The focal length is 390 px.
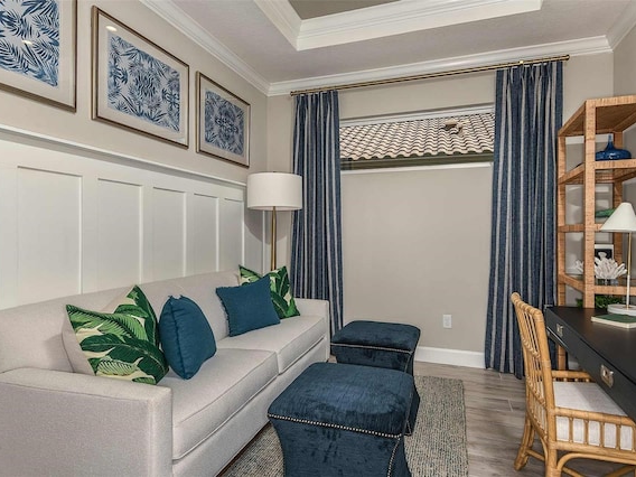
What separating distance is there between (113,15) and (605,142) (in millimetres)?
3504

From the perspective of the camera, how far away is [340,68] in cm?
356

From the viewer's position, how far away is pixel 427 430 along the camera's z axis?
2195 mm

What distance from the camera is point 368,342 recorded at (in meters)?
2.53

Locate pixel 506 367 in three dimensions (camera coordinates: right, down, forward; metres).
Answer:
(1.56, 1.06, 3.14)

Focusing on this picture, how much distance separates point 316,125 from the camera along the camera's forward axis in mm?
3734

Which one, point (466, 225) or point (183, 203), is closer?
point (183, 203)

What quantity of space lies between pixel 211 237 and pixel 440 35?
2.37m

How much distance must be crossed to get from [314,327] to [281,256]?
133 centimetres

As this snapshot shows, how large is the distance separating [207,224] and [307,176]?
1.17 metres

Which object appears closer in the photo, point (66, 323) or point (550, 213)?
point (66, 323)

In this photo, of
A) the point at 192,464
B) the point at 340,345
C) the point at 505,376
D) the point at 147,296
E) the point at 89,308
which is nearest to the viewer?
the point at 192,464

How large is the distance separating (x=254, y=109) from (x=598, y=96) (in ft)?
9.67

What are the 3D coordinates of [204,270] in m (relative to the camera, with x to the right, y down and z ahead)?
(-0.88, 0.25, 3.01)

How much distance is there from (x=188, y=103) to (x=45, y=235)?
1451mm

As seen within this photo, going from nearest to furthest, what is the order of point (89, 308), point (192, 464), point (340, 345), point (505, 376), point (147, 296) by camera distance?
point (192, 464), point (89, 308), point (147, 296), point (340, 345), point (505, 376)

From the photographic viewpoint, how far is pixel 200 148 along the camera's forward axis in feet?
9.86

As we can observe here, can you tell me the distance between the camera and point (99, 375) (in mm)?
1476

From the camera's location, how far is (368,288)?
12.2 feet

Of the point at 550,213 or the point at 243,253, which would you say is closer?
the point at 550,213

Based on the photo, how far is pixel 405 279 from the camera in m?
3.58

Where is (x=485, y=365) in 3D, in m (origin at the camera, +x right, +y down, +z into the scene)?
(1.43, 1.08, 3.25)

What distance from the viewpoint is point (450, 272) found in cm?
343
